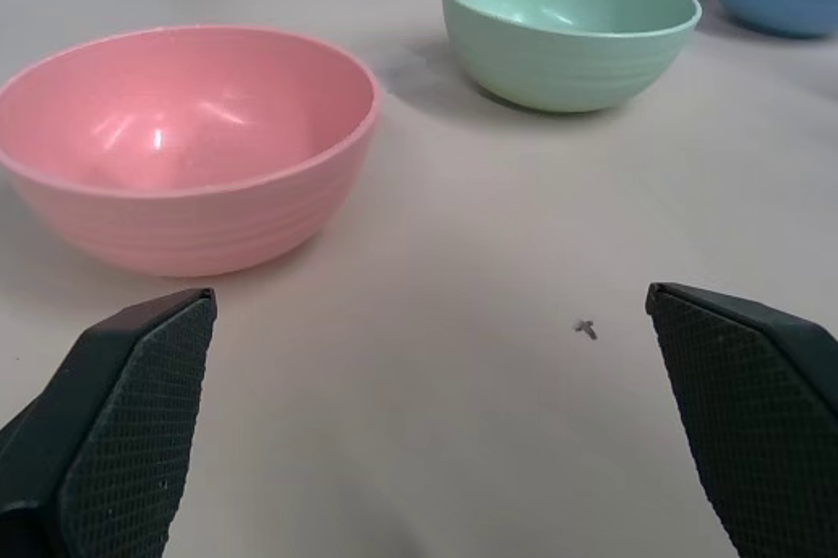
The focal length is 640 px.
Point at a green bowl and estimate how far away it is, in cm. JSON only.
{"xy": [631, 18], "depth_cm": 36.3}
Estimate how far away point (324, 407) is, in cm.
18.7
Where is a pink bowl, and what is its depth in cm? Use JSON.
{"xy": [177, 151], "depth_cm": 28.8}
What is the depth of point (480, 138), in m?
0.32
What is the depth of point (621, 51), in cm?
29.1
